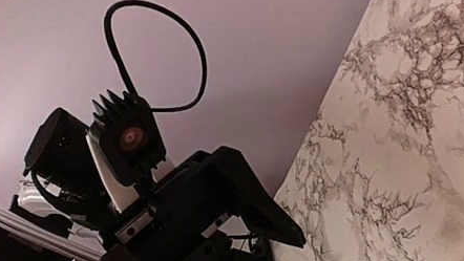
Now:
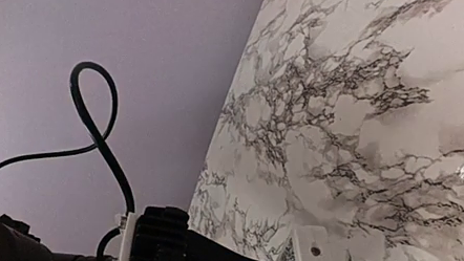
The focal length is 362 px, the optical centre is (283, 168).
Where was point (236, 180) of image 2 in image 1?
[360, 138]
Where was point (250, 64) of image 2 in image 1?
[382, 9]
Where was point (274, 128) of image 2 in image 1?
[416, 84]
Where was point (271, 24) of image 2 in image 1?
out of view
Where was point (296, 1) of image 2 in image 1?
out of view
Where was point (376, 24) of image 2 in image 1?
out of view
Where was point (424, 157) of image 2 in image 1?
out of view
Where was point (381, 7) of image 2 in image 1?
out of view
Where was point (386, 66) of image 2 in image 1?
out of view
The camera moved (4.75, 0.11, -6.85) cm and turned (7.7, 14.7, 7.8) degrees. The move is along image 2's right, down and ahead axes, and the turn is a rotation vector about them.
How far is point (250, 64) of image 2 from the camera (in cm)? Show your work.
In image 1: (382, 9)
Lens distortion: too large to triangulate
Depth by eye ≈ 66.1 cm
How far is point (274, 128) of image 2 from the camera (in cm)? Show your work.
In image 1: (416, 84)
Lens distortion: too large to triangulate
Depth by eye ≈ 47.3 cm
